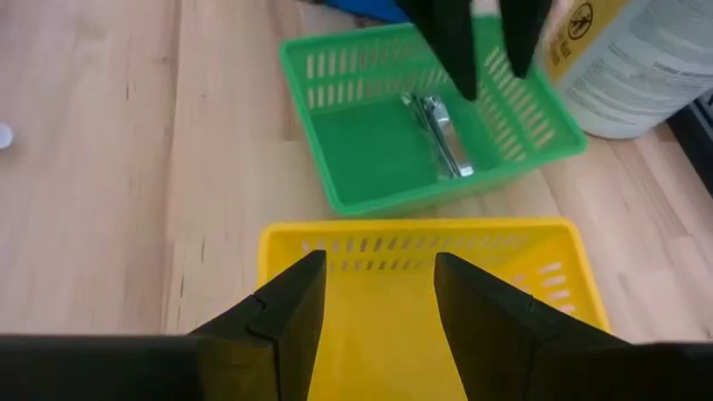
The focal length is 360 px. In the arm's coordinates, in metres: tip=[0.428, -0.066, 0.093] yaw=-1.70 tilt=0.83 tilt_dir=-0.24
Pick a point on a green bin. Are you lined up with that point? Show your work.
Green bin: at (368, 167)
Spot straight below the gripper: (351, 316)
Offset right in the picture ≈ 0.011 m
Offset up in the picture ≈ 0.095 m
Picture right, in the arm's axes = (cos(yaw), sin(yaw)) = (cos(-1.70), sin(-1.70)) = (-0.129, -0.992)
Picture up, in the arm's axes = (-sin(yaw), cos(yaw)) = (0.992, -0.129)
Move = offset right × picture right + offset up × picture up = 0.011 × (-0.129, -0.992) + 0.095 × (0.992, -0.129) = (0.093, -0.023) m
Target = tip + move = (0.428, -0.066) + (0.093, -0.023) = (0.521, -0.089) m
Distance to move = √(0.093² + (-0.023)²) = 0.096 m
Lined up (within 0.02 m)? 0.096 ≥ 0.02, so no
